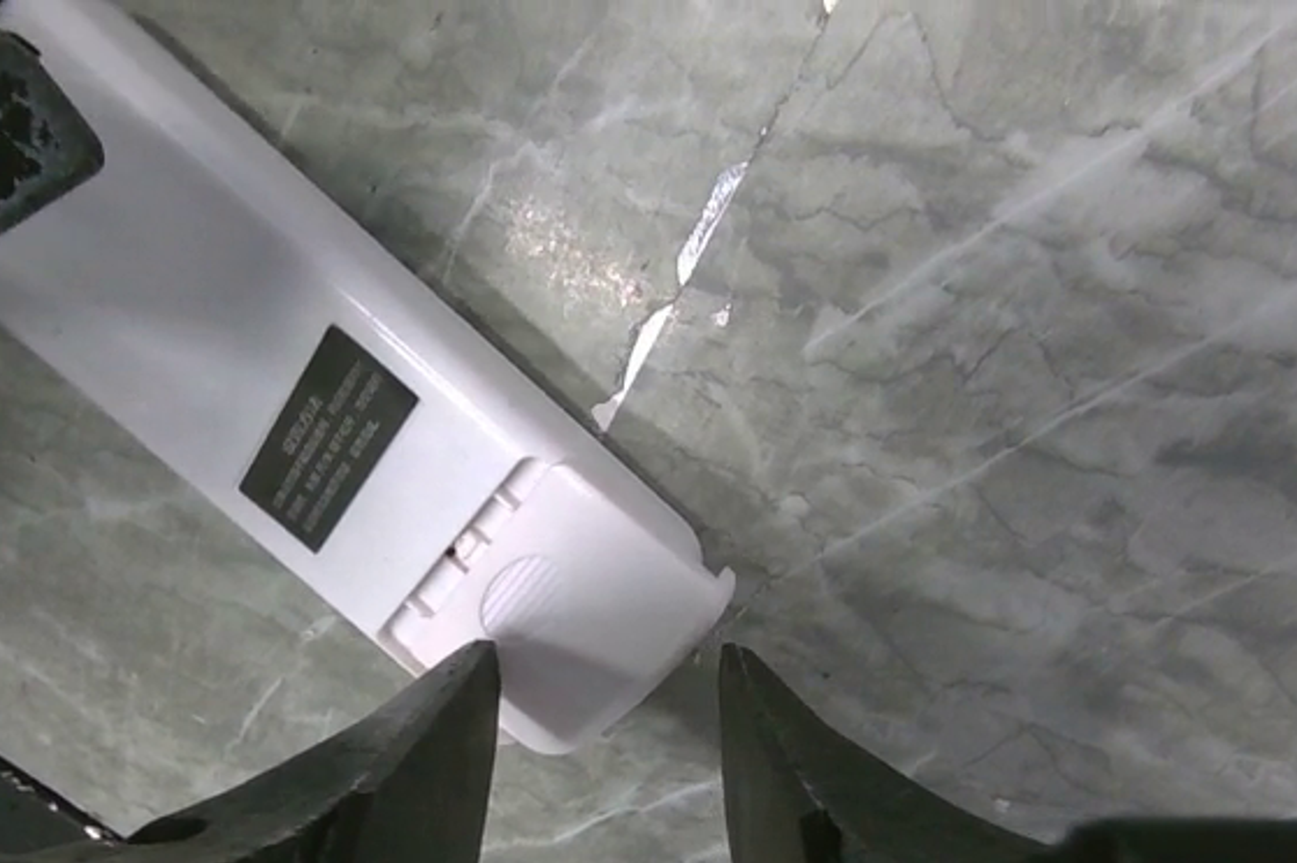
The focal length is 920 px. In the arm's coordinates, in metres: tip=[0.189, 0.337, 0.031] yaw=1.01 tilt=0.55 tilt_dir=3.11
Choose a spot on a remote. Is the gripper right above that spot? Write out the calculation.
Remote: at (226, 302)
Spot straight below the gripper: (603, 665)
Gap right in the image: about -0.057 m
Gap up in the image: about 0.056 m
Image right, in the arm's axes = (cos(yaw), sin(yaw)) = (cos(1.01), sin(1.01)) = (0.532, 0.847)
Image up, in the arm's axes = (-sin(yaw), cos(yaw)) = (-0.847, 0.532)
Move = gap right * image right + gap up * image up = -0.057 * (0.532, 0.847) + 0.056 * (-0.847, 0.532) = (-0.078, -0.018) m
Target = tip + move = (0.189, 0.337) + (-0.078, -0.018) = (0.111, 0.319) m
Length of the move = sqrt((-0.078)^2 + (-0.018)^2) = 0.080 m
Lined up (within 0.02 m)? 0.080 >= 0.02, so no
